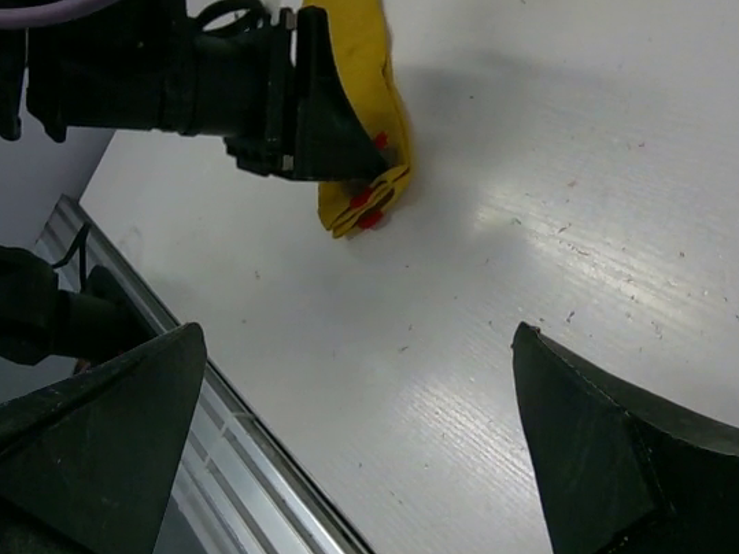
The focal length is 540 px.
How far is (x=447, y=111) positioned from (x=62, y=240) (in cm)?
56.5

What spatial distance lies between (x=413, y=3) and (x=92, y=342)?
0.422 m

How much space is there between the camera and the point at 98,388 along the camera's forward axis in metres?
0.097

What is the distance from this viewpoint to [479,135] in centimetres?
36.2

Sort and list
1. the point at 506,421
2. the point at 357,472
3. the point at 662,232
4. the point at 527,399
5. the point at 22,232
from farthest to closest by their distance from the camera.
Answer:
the point at 22,232 → the point at 357,472 → the point at 506,421 → the point at 662,232 → the point at 527,399

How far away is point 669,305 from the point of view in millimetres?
266

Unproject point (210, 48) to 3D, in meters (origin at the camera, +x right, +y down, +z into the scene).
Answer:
(-0.086, -0.124, 0.290)

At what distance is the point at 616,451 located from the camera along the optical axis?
0.275 feet

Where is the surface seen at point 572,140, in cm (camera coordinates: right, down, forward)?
(12.2, -8.2, 32.1)

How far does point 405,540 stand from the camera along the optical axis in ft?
1.044

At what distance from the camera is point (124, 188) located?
0.651 metres

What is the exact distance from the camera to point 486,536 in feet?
0.954

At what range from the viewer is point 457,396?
0.322 metres

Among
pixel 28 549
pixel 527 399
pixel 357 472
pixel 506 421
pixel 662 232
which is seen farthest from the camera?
pixel 357 472

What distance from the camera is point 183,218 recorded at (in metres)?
0.554

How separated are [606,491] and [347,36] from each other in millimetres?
455

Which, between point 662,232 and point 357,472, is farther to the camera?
point 357,472

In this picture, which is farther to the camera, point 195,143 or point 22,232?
point 22,232

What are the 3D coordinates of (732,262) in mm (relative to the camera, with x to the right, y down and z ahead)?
(175, -7, 255)

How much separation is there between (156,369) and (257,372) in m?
0.320

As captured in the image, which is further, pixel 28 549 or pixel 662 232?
pixel 662 232

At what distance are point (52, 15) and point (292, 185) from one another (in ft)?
0.835

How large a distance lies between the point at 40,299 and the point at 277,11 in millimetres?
329
